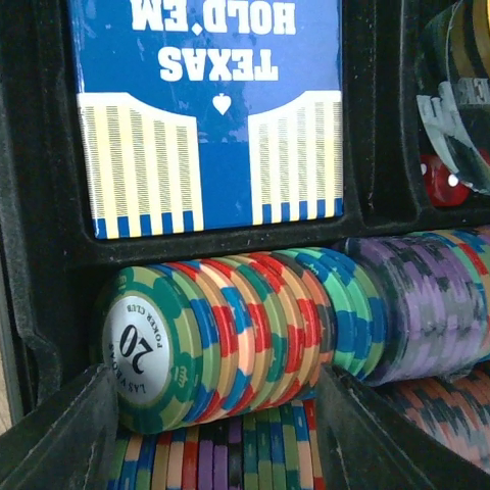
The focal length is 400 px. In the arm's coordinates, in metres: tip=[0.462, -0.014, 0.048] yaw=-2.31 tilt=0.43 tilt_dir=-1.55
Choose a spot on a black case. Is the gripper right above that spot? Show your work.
Black case: at (14, 53)
Going straight down, the gripper lands at: (215, 388)
Error right in the picture ≈ -0.039 m
Error up in the picture ≈ 0.073 m
Picture right, in the arm's axes = (cos(yaw), sin(yaw)) = (cos(-2.31), sin(-2.31)) = (-0.674, -0.739)
Picture up, in the arm's axes = (-sin(yaw), cos(yaw)) = (0.739, -0.674)
Move = error right × picture right + error up × picture up = -0.039 × (-0.674, -0.739) + 0.073 × (0.739, -0.674) = (0.080, -0.020) m
Goal = tip + move = (0.462, -0.014) + (0.080, -0.020) = (0.542, -0.034) m
Length of the move = √(0.080² + (-0.020)²) = 0.082 m
Lined up (within 0.02 m)? 0.082 ≥ 0.02, so no
